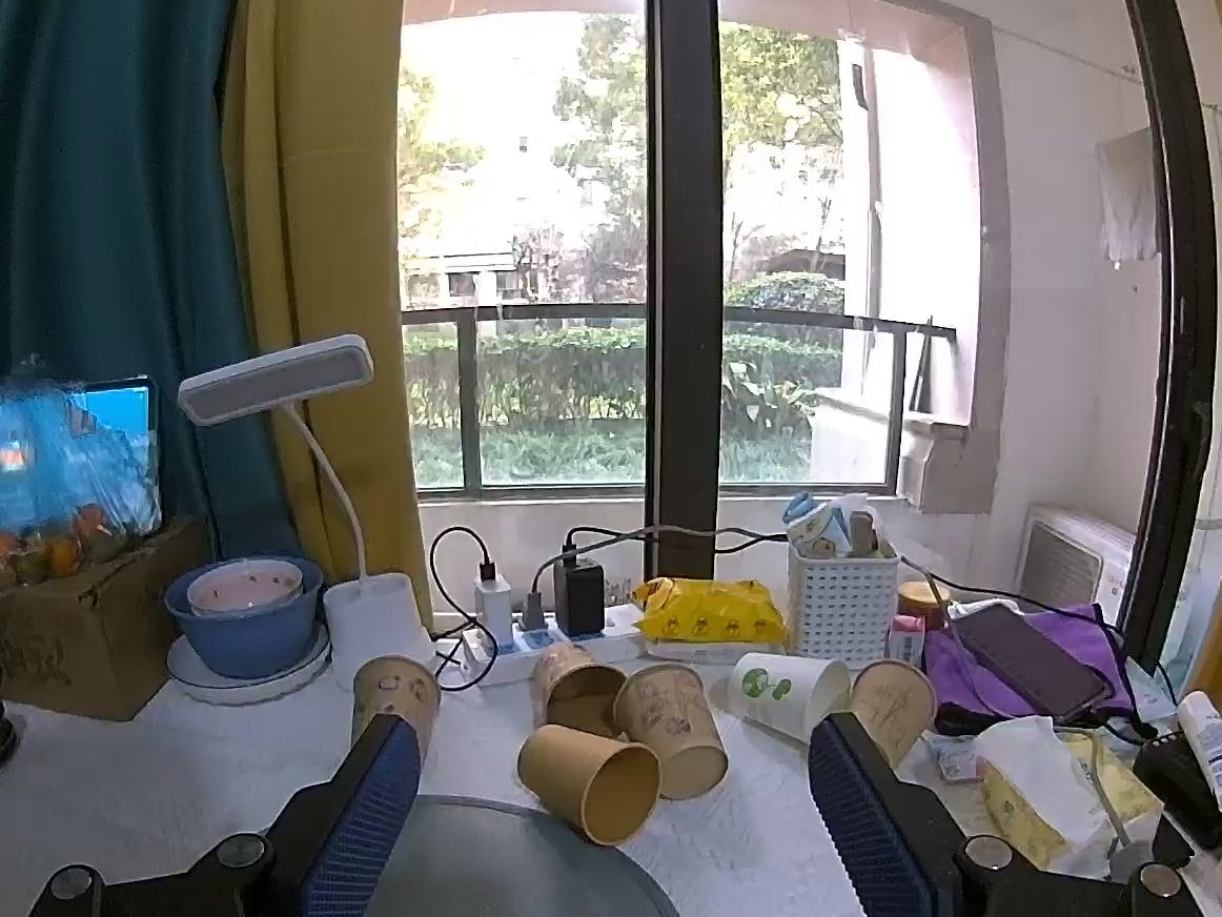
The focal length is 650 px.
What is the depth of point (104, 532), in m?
0.491
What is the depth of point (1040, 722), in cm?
35.4
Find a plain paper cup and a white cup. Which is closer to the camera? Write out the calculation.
Plain paper cup: at (596, 781), depth ≈ 39.9 cm
White cup: at (777, 692), depth ≈ 47.3 cm
Compare the depths: 39.9 < 47.3
Closer: plain paper cup
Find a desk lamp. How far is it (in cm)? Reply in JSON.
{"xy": [373, 611], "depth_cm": 59.2}
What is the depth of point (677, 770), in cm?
41.4
